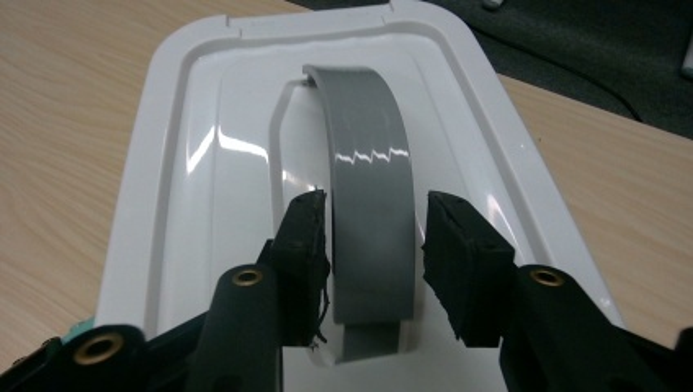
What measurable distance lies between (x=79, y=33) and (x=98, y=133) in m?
0.162

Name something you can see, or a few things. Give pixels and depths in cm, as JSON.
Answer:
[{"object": "grey arched handle", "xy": [368, 188], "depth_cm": 10.6}]

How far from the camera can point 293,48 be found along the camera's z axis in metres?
0.250

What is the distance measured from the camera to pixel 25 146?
12.50 inches

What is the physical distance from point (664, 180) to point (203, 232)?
35.9cm

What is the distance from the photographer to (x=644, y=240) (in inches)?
10.50

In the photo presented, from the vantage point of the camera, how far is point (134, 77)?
1.182ft

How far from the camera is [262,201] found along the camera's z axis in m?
0.193

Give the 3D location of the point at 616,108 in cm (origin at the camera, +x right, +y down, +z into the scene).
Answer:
(89.1, -28.6, 115.7)

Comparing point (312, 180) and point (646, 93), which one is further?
point (646, 93)

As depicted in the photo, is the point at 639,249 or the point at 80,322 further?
the point at 639,249

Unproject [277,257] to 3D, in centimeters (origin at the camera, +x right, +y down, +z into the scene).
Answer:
(-1.4, 1.3, 7.4)

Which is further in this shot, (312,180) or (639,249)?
(639,249)

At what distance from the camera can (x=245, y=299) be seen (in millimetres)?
62

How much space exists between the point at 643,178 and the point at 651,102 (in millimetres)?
1198

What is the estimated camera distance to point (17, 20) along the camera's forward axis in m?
0.408

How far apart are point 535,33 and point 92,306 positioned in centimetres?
159.3

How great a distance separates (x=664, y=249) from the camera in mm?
263
